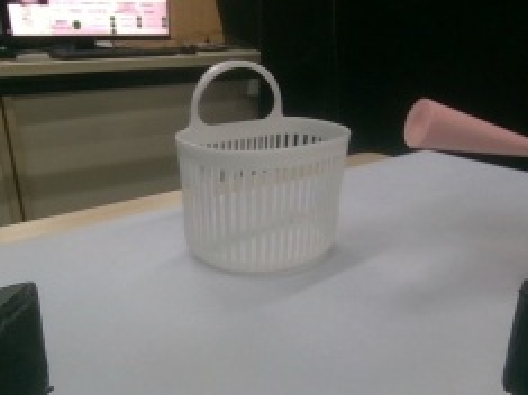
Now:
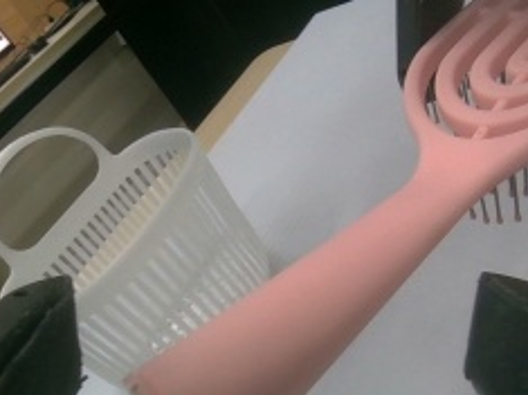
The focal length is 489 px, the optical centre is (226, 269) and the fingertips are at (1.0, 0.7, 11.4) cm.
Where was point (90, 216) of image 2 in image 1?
[246, 137]
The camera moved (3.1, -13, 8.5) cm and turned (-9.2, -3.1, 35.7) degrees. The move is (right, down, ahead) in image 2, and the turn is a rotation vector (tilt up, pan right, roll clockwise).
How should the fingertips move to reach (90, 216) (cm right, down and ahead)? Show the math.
Match in image 1: (246, 137)
Lens distortion: small
Without the rotation = (246, 137) rotated by (9.2, 3.1, -35.7) degrees = (163, 59)
Parallax in y = 59 - 216 = -157 px
Pixels from centre = 59 - 269 = -210 px
Depth = (focal length * move down - pixels from centre * move ahead) / parallax = (489 * (-13) - (-210) * 8.5) / (-157) = (-6357 - (-1785)) / (-157) = -4572 / (-157) = 29.1 cm
Right of the camera = (x - centre x) * depth / focal length = (90 - 226) * 29.1 / 489 = -8.1 cm
Down from the camera = (y - centre y) * depth / focal length = (216 - 269) * 29.1 / 489 = -3.2 cm
Offset = (right, down, depth) - fingertips = (-8.1, -3.2, 29.1) - (1.0, 0.7, 11.4) = (-9.1, -3.9, 17.7) cm
If I closed now, would that point be between the fingertips? no
